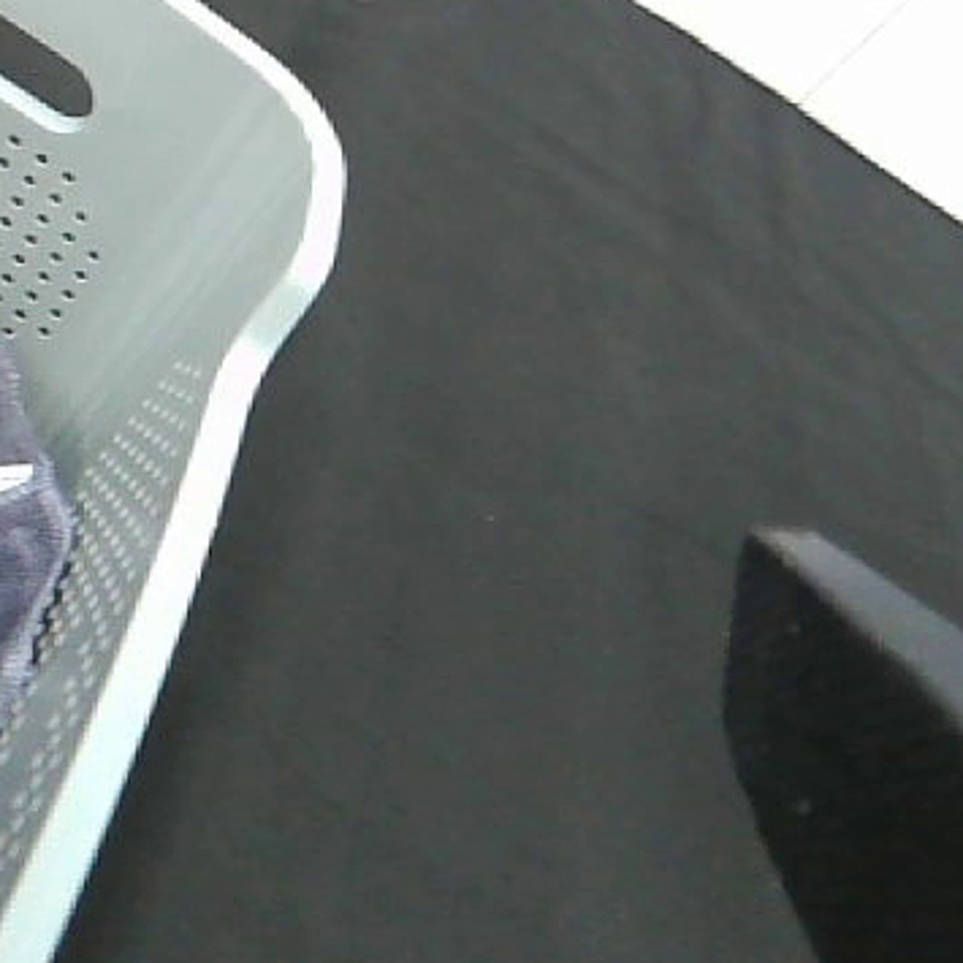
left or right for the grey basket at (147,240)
Left.
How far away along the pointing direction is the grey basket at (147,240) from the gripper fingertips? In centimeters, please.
Around 31.4 centimeters.
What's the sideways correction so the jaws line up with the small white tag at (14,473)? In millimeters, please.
Left 90 millimeters.
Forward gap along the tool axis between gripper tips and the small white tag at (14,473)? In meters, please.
Around 0.270 meters.
